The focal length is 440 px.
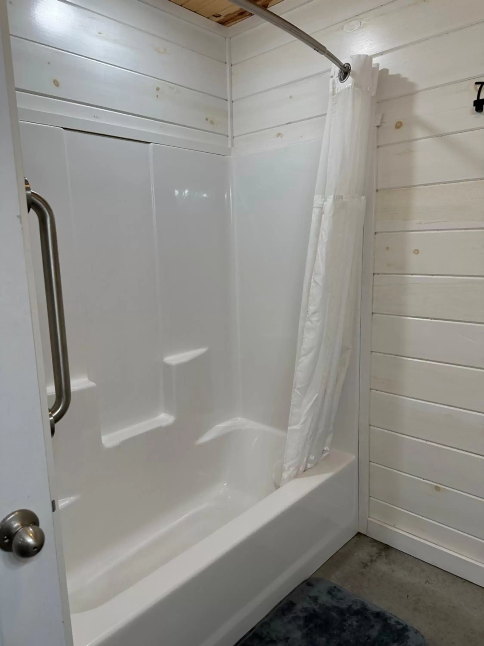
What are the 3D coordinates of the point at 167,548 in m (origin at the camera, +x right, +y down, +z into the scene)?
(-0.31, 0.95, 1.88)

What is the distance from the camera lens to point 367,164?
1766mm

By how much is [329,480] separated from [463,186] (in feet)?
4.02

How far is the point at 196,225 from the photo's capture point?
214cm

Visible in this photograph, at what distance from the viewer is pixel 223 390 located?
235 centimetres

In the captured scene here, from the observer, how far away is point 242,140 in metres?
2.24

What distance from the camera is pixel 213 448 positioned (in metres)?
2.25

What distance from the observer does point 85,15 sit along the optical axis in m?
1.69

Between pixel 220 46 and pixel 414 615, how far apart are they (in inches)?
102

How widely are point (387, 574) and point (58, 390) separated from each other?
1615mm

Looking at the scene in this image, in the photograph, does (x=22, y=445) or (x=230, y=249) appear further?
(x=230, y=249)

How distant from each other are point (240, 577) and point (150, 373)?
0.93 metres

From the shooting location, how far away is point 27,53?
1.55m

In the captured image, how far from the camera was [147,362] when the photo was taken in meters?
2.00

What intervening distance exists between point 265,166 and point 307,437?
4.17 feet

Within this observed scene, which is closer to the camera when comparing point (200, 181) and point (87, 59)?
point (87, 59)

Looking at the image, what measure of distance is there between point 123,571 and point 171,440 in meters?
0.55

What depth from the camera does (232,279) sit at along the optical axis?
235cm

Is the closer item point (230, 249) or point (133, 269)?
point (133, 269)

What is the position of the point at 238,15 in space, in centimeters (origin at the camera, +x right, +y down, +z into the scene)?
(-2, -145, 210)

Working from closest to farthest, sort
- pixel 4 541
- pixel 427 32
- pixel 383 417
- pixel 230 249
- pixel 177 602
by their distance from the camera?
pixel 4 541, pixel 177 602, pixel 427 32, pixel 383 417, pixel 230 249

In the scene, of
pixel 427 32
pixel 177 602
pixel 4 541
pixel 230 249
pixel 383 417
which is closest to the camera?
pixel 4 541

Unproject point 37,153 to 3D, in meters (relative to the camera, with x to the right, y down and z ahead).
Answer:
(-0.73, -0.60, 1.58)
